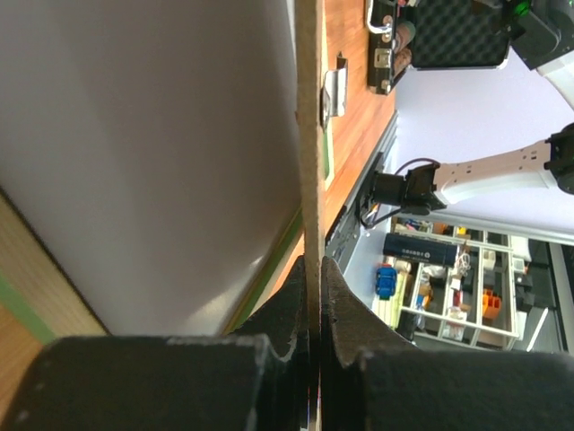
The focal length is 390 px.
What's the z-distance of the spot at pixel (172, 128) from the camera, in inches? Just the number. 9.0
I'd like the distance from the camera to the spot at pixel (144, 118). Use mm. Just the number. 209
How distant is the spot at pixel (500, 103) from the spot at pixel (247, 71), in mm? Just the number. 812
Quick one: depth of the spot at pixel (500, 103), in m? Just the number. 0.881
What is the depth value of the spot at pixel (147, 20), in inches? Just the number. 7.9
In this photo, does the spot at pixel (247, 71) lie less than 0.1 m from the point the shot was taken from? nope
